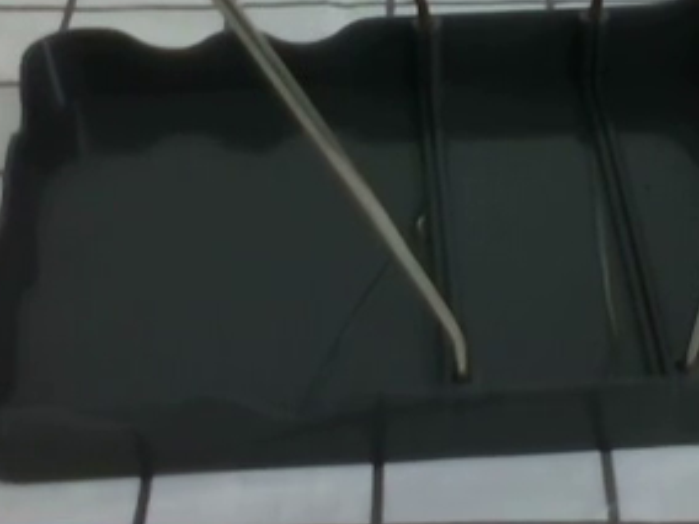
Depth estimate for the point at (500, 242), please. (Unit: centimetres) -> roughly 36.4 centimetres
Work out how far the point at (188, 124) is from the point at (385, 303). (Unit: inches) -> roughly 3.4 inches
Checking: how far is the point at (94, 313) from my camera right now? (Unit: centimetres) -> roughly 35.2 centimetres
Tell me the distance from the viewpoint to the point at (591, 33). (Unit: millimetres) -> roughly 401 millimetres
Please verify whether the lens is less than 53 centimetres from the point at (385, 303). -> yes
